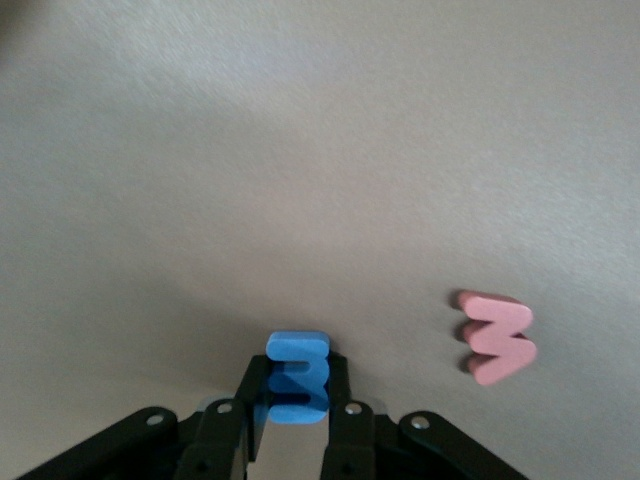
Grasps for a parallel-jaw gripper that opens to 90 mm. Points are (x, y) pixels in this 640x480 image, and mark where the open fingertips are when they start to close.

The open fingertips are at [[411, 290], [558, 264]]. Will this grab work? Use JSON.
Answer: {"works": false, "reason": "slips"}

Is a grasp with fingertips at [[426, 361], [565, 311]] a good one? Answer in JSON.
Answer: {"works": true}

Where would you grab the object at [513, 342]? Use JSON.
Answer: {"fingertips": [[405, 351], [586, 313]]}

